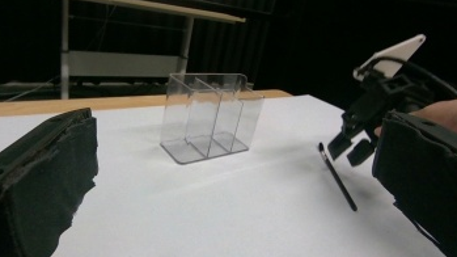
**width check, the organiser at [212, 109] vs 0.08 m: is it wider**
yes

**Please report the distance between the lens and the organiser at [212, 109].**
It's 35.1 cm away.

